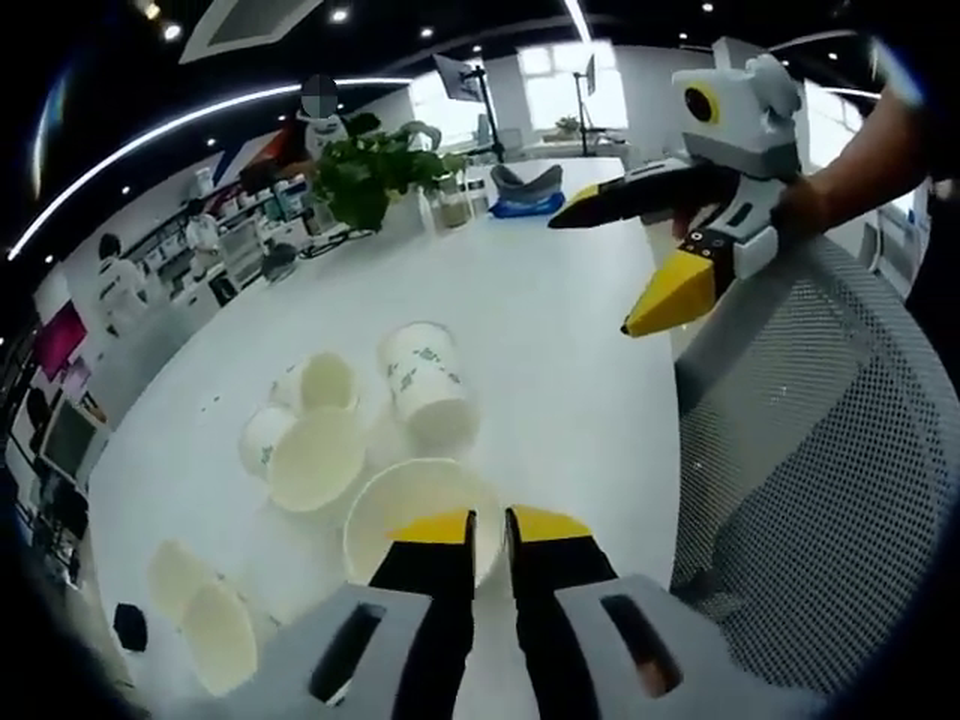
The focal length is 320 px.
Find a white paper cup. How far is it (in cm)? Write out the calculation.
Position in the image: (417, 353)
Endpoints: (408, 326), (447, 450)
Span in the image = sqrt((447 - 408)^2 + (450 - 326)^2) = 130 px
Actual span: about 10.7 cm
Depth = focal length * actual span / span in the image = 320 * 10.7 / 130 = 26.3 cm
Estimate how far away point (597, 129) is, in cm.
218.6
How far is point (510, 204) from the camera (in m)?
0.662
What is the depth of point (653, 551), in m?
0.151
